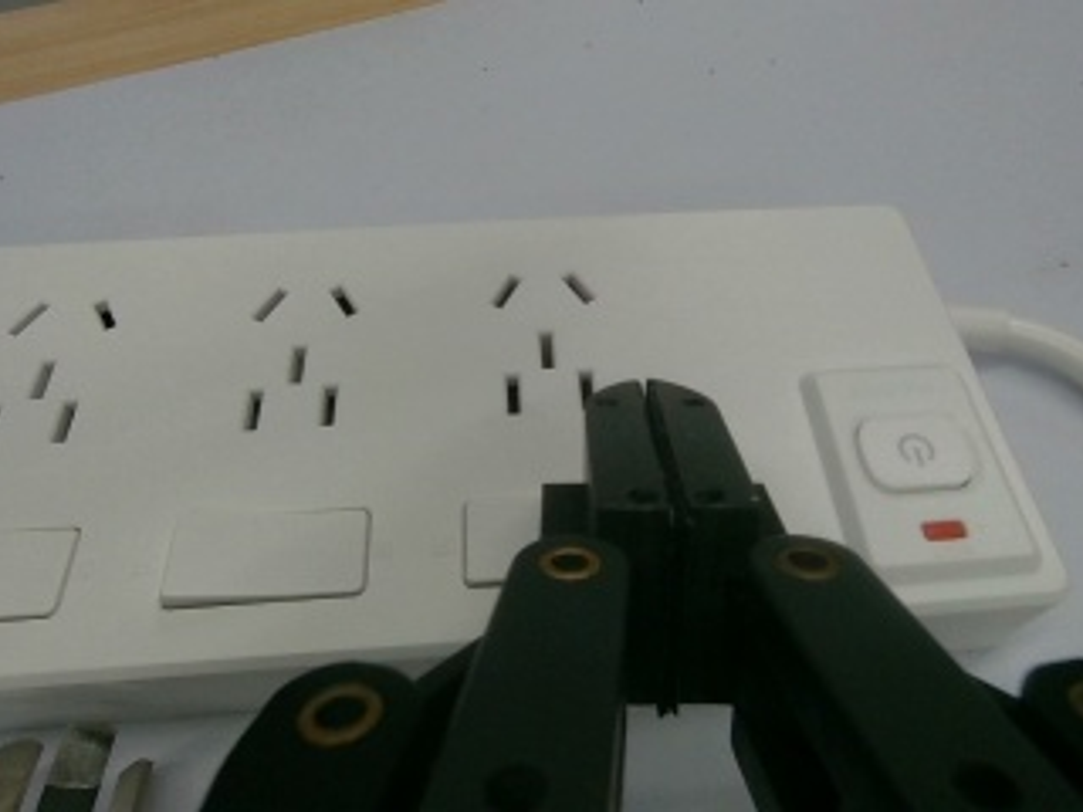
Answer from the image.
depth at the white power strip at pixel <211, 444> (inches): 4.7
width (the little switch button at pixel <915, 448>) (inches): 0.7
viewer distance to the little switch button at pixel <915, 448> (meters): 0.119
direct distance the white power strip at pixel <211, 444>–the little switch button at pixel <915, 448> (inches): 4.5
